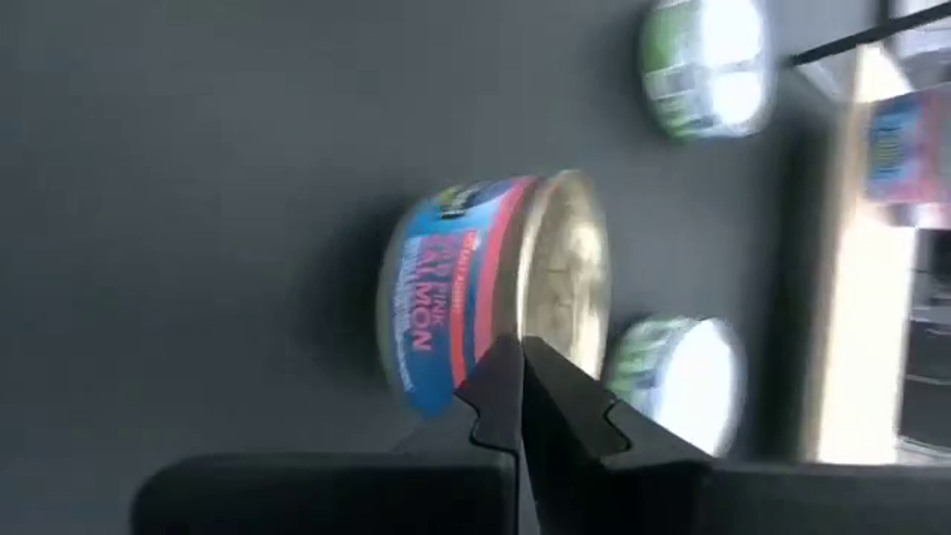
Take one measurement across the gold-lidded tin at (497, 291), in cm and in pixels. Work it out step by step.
True size ≈ 8.1 cm
Edge pixels: (377, 311), (609, 273)
Apparent size = sqrt((609 - 377)^2 + (311 - 273)^2) = 235 px
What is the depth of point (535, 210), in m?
0.13
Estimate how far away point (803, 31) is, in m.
0.40
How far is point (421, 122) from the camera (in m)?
0.17
